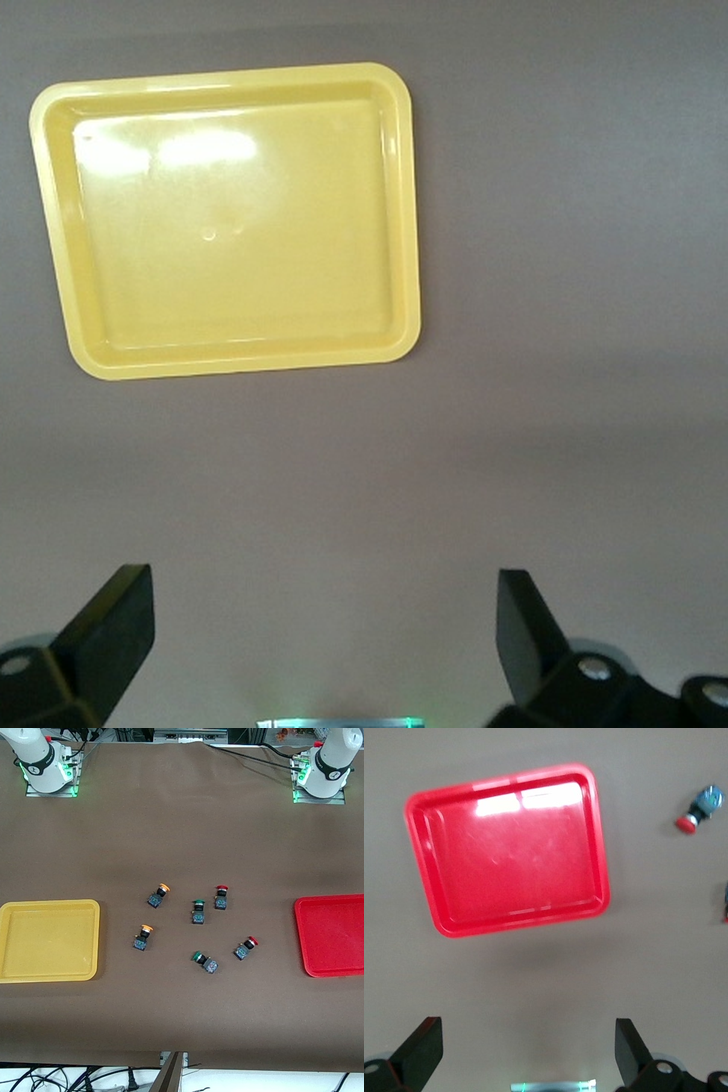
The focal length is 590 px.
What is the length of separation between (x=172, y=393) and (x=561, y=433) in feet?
1.322

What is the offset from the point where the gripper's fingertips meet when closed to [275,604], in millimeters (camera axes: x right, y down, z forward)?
(-90, 207, 488)

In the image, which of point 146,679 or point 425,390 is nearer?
point 425,390

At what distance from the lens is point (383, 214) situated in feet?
1.832

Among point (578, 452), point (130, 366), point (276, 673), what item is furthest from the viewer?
point (276, 673)

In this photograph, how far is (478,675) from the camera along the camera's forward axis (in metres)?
0.675

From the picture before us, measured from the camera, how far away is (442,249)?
56.6 centimetres

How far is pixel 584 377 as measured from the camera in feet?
1.951

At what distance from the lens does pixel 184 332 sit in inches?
22.92

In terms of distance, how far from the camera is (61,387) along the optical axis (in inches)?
23.42

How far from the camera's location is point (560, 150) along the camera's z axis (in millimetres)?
546

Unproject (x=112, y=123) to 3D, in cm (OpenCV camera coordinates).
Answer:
(-23.1, -22.1, 53.8)

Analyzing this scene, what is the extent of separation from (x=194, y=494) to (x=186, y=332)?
17.3 centimetres

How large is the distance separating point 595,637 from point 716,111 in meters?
0.567

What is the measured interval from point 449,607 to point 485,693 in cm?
12.6

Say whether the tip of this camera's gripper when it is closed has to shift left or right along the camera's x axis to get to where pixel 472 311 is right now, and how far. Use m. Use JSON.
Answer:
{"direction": "right", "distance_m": 0.116}

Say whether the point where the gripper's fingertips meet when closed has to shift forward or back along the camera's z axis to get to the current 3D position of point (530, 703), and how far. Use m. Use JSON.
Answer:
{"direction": "back", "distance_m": 0.072}

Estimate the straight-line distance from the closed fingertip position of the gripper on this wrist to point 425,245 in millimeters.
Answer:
443

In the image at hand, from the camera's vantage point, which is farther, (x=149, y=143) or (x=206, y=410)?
(x=206, y=410)

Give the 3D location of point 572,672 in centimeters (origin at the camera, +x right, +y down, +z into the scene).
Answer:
(3.7, 5.5, 10.2)

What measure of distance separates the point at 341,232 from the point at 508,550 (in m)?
0.382

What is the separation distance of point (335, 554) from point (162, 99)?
0.481 metres

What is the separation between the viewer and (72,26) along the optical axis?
521mm

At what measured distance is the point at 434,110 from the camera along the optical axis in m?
0.538

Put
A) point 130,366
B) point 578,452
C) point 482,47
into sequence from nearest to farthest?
point 482,47, point 130,366, point 578,452

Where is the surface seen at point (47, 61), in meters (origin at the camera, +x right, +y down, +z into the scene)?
(-0.285, -0.272, 0.527)

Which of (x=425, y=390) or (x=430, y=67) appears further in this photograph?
(x=425, y=390)
